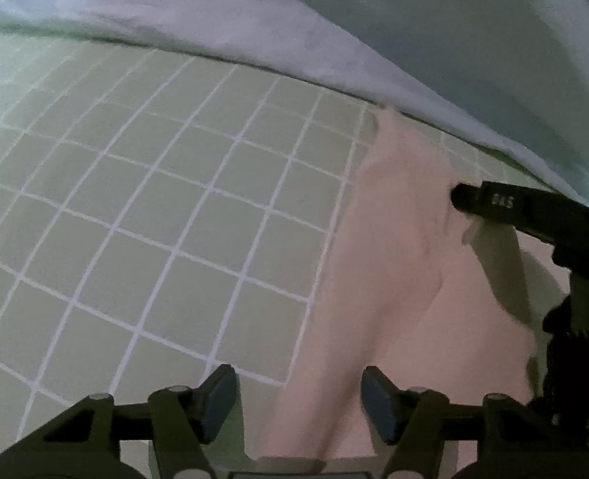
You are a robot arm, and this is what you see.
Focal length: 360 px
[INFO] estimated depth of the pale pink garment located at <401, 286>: 190 mm.
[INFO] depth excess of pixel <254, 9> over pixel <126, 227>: 98 mm.
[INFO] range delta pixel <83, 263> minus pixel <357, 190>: -65 mm.
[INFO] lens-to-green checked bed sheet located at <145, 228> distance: 179 mm.
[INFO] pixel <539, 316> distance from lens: 212 mm.
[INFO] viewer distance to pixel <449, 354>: 174 mm.
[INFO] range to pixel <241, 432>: 139 mm.
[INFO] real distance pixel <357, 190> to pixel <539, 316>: 159 mm.
